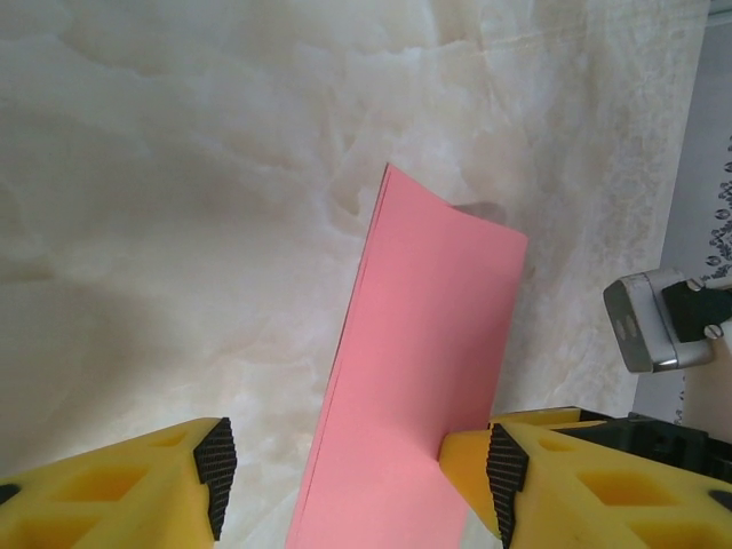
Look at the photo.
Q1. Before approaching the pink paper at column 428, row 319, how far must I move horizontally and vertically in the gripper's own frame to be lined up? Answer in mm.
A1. The sideways and vertical offset from the gripper's axis to the pink paper at column 428, row 319 is 27mm to the right and 25mm down.

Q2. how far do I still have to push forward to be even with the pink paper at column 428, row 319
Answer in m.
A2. About 0.091m.

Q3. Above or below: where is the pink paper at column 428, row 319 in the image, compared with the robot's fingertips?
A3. The pink paper at column 428, row 319 appears above the robot's fingertips in the image.

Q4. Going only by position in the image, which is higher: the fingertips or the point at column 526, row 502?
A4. In the image, the fingertips appear higher than the point at column 526, row 502.

